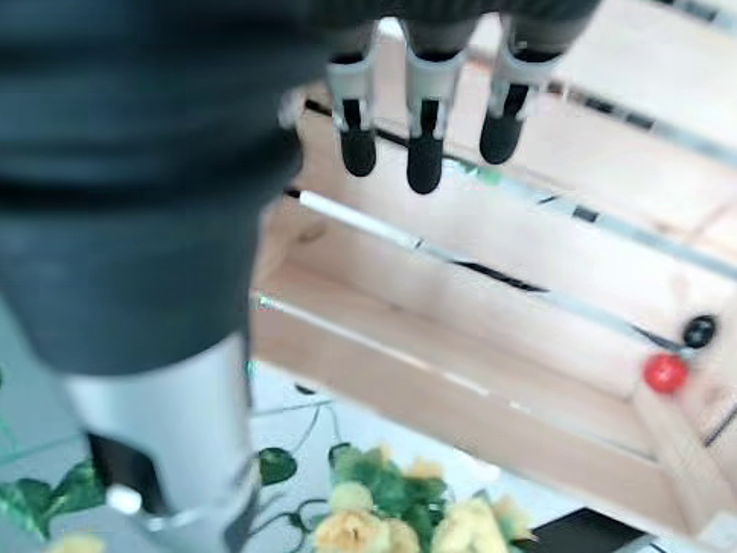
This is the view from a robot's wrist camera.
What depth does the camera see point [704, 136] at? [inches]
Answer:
11.2in
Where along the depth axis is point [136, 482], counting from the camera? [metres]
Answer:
0.068m
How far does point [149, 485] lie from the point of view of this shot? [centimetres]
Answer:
6.9cm
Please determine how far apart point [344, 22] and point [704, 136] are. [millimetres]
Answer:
287mm
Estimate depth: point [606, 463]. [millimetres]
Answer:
274mm
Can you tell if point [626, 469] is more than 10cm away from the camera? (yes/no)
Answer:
Yes
